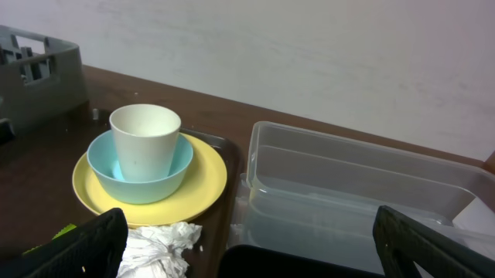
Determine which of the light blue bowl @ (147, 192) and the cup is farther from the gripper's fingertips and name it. The cup
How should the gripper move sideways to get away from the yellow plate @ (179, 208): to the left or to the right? Right
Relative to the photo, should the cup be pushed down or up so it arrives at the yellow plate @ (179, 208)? Down
